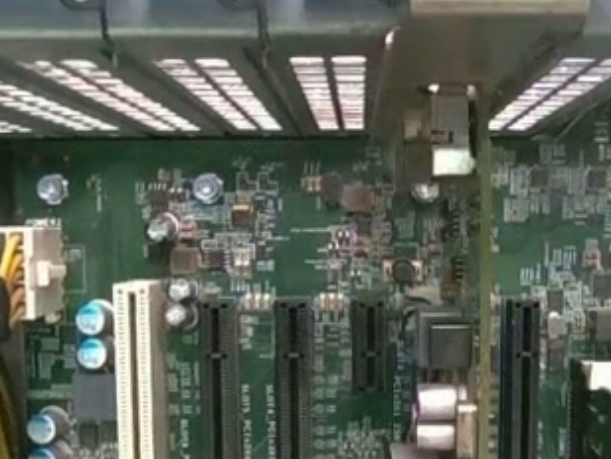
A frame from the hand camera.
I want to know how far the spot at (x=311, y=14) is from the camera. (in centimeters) 10.5 centimeters.
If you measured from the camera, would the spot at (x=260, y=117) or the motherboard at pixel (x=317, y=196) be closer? The spot at (x=260, y=117) is closer to the camera.
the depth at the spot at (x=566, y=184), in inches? About 8.2 inches from the camera.
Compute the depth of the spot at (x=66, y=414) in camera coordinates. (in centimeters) Looks like 21.8 centimeters.
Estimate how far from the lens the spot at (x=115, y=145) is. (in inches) Looks like 8.6 inches.
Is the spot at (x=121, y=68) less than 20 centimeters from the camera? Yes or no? yes
